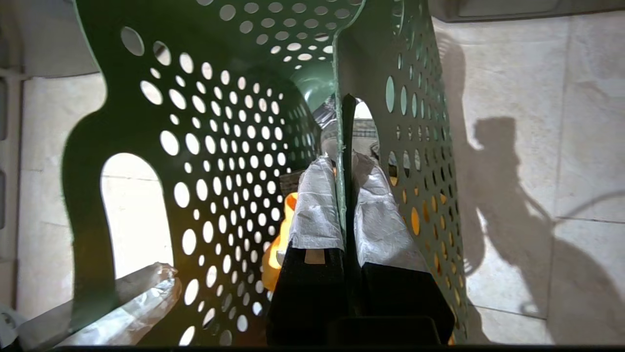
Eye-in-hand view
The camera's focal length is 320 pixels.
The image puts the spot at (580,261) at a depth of 444 mm.
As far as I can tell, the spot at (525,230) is 471 mm from the camera.
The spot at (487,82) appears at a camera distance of 497 mm.
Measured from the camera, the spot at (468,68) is 502 mm away.
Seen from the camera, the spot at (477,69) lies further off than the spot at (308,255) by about 416 mm.
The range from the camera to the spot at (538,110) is 470 mm.
